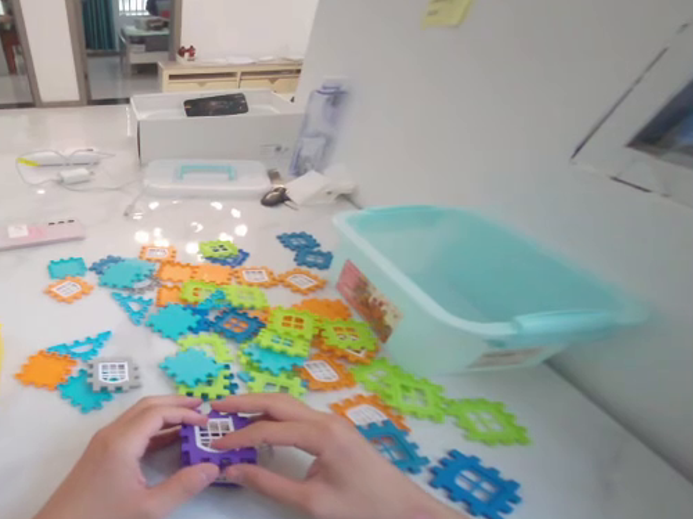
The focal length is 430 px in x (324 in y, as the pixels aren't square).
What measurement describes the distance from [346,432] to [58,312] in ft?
1.145

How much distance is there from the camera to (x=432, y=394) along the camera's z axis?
483 mm

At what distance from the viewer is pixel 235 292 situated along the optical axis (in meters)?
0.540

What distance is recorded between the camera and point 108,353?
0.401 meters

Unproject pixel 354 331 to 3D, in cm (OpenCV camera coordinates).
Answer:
(0.7, 10.5, 52.5)

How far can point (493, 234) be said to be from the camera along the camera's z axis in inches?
23.21

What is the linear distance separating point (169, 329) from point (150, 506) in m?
0.242

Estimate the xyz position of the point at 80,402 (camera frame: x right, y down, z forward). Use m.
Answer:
(-0.231, 0.180, 0.343)

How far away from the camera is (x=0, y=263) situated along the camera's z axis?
0.473 m

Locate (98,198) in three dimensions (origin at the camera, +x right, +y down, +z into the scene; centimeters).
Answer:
(-41.8, -15.2, 69.1)

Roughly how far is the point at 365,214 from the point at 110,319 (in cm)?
34.8

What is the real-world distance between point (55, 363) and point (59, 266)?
210mm

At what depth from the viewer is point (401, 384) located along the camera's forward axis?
0.480 metres

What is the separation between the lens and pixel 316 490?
10.99 inches

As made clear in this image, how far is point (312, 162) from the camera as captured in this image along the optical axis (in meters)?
0.868

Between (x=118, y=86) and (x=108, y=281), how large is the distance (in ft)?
20.900

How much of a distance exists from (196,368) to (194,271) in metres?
0.207

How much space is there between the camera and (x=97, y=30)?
529.1 centimetres
